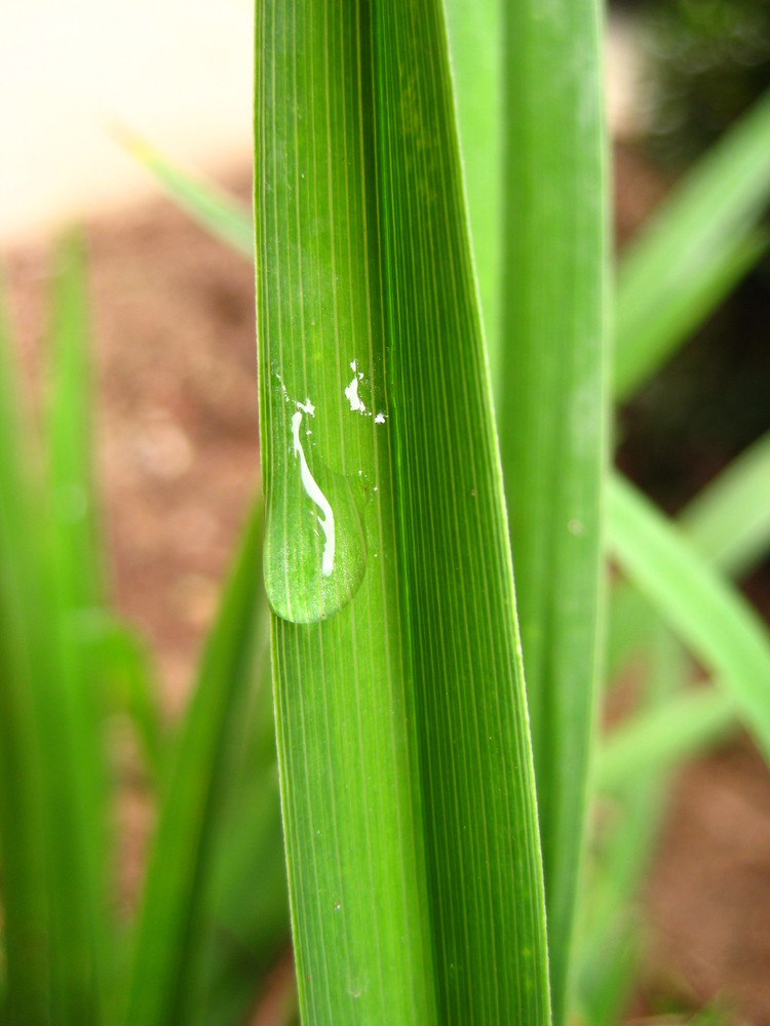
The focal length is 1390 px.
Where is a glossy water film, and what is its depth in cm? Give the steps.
Pixel: (311, 528)
Edge pixels: (301, 403), (317, 621)
Size in pixels = √((317 - 301)² + (621 - 403)²) = 219 px
Real size ≈ 1.5 cm
Depth = focal length × real size / size in pixels = 1390 × 1.5 / 219 = 9.5 cm
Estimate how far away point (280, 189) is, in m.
0.093
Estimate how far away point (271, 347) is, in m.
0.093
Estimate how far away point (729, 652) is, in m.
0.127
